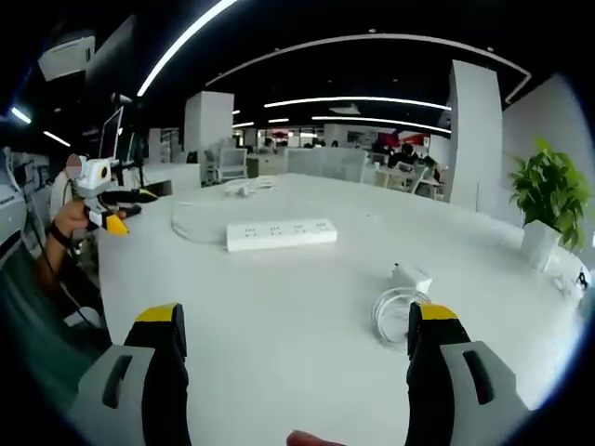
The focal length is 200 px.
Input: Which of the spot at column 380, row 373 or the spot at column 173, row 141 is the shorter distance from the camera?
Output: the spot at column 380, row 373
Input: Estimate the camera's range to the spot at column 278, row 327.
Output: 0.18m
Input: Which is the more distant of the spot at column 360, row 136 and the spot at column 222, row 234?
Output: the spot at column 360, row 136
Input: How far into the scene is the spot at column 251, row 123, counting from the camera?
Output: 4.80m
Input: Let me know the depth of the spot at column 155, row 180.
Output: 1.74m
